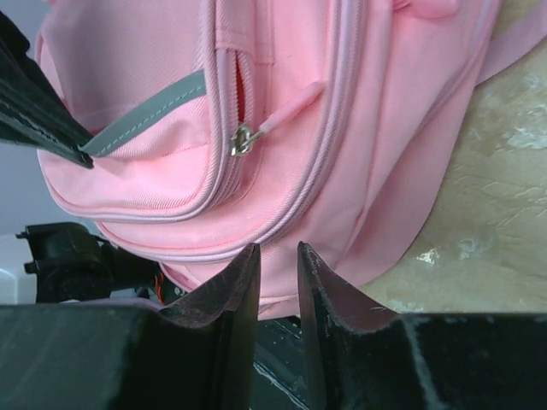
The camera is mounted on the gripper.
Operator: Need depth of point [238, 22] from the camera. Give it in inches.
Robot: 5.0
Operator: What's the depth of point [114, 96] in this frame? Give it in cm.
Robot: 18.2
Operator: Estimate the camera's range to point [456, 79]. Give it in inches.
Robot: 6.7
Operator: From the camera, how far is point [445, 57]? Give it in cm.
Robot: 15.8
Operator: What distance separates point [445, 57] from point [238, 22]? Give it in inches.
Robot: 3.9
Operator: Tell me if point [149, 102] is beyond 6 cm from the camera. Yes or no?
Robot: yes
